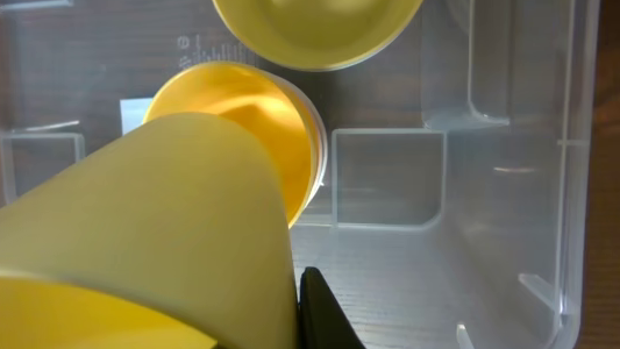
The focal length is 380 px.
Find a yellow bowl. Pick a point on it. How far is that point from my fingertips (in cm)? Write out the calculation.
Where the fingertips would meet: at (287, 298), depth ≈ 9.5 cm
Yellow bowl: at (316, 8), depth ≈ 23.6 cm
Ahead = object depth - fingertip depth = 23.6 - 9.5 = 14.1 cm
Right of the fingertips ≈ 1.8 cm
Down from the fingertips ≈ -13.0 cm
Total distance = sqrt(ahead^2 + right^2 + down^2) = sqrt(14.1^2 + 1.8^2 + (-13.0)^2) = 19.3 cm
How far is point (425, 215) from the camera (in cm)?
26.2
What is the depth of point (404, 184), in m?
0.26
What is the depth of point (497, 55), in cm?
24.2
